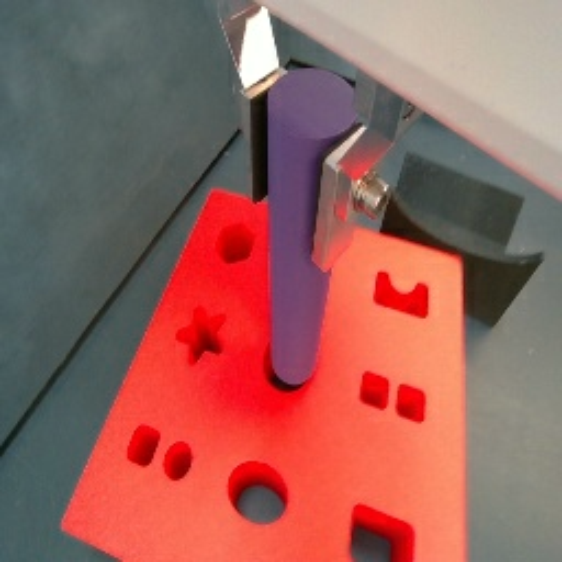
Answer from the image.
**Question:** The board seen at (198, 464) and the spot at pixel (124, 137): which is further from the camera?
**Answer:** The farther one is the spot at pixel (124, 137).

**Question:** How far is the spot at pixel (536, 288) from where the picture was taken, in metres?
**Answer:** About 0.334 metres.

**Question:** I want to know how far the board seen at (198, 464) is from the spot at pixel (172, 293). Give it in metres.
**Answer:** ~0.105 metres

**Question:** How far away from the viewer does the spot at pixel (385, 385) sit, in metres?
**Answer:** 0.242 metres, roughly.

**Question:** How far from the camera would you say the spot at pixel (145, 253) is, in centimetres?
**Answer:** About 35.7 centimetres.

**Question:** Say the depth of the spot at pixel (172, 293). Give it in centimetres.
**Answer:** About 27.5 centimetres from the camera.

